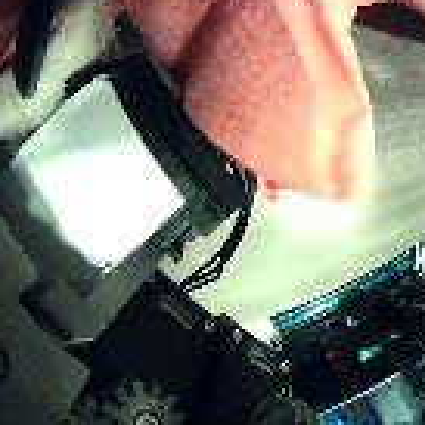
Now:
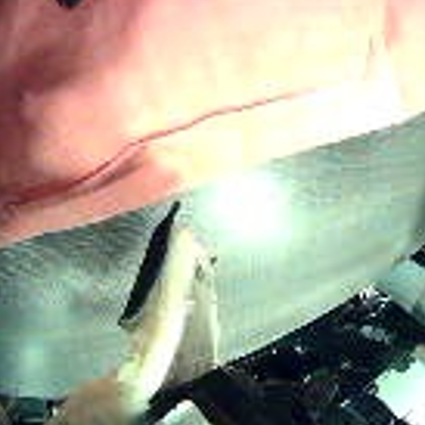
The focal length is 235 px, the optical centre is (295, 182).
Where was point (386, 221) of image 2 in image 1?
[409, 178]
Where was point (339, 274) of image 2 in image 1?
[365, 234]
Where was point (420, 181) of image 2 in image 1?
out of view
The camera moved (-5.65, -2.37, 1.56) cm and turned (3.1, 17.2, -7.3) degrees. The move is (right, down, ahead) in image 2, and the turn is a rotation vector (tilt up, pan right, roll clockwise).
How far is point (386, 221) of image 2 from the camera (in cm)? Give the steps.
Same point in image 1: (409, 178)
Lens distortion: too large to triangulate
Estimated depth ≈ 25.6 cm
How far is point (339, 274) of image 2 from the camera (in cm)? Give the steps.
Same point in image 1: (365, 234)
Lens distortion: small
With the camera's turn undone = (365, 234) rotated by (-3.1, -17.2, 7.3) degrees = (285, 249)
Shift in x = 285 − 339 = -54 px
Pixels from centre = 285 − 295 = -10 px
Depth = (focal length × move right − pixels from centre × move ahead) / shift = (235 × (-5.65) − (-10) × 1.56) / (-54) = (-1327.75 − (-15.6)) / (-54) = -1312.15 / (-54) = 24.3 cm
